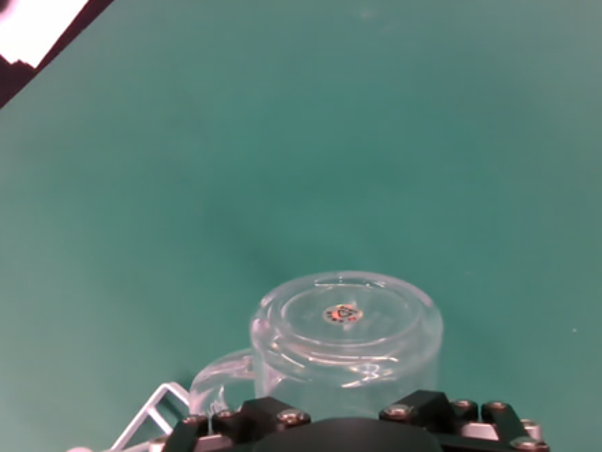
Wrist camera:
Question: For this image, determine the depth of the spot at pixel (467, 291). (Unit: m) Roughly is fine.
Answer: Maybe 0.41 m.

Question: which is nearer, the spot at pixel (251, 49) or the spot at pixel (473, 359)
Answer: The spot at pixel (473, 359) sits closer.

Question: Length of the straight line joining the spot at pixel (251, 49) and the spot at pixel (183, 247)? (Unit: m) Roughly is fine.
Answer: About 0.16 m, straight-line.

